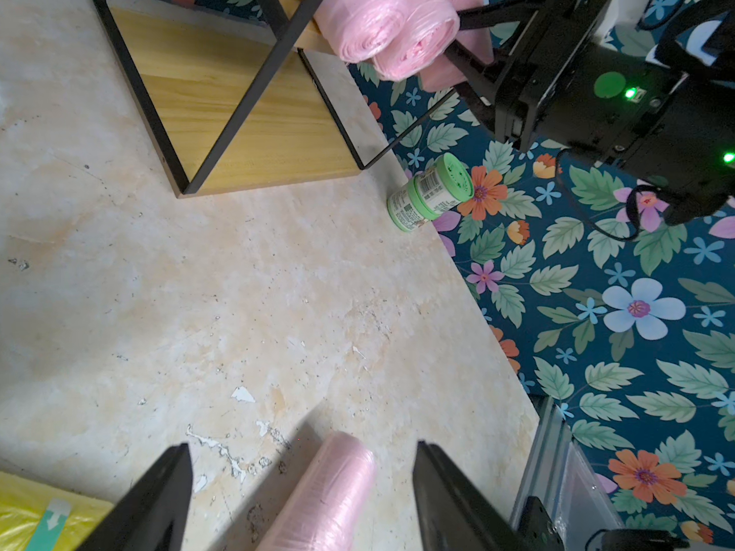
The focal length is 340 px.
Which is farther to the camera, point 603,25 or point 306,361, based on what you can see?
point 306,361

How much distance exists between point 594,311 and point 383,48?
0.573m

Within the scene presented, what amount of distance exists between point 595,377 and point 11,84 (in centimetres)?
83.7

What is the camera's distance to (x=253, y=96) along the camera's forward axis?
0.707 feet

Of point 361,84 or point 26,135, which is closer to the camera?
point 26,135

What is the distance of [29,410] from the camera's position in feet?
0.554

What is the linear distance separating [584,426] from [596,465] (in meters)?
0.070

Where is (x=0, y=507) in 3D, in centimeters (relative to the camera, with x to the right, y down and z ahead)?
(-15.9, 9.5, 12.5)

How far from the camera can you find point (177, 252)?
26.8cm

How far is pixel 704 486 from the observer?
622 millimetres

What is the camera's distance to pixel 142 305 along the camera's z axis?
0.765 feet

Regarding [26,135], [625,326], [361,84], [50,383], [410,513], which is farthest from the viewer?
[361,84]

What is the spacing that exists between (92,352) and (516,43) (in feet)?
1.048

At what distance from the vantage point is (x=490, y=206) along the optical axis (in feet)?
2.183

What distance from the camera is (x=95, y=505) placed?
15.8 cm

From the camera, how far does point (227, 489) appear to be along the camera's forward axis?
0.770ft

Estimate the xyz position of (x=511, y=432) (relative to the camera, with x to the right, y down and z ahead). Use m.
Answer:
(0.206, 0.218, 0.559)

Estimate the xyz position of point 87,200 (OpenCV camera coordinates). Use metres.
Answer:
(-0.215, -0.054, 0.229)

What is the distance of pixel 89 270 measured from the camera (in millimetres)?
215

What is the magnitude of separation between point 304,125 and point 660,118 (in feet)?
1.185

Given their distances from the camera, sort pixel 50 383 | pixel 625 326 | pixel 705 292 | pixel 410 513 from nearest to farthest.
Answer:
1. pixel 50 383
2. pixel 410 513
3. pixel 705 292
4. pixel 625 326

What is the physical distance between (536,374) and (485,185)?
34.2 centimetres

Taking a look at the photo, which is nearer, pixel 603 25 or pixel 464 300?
pixel 603 25
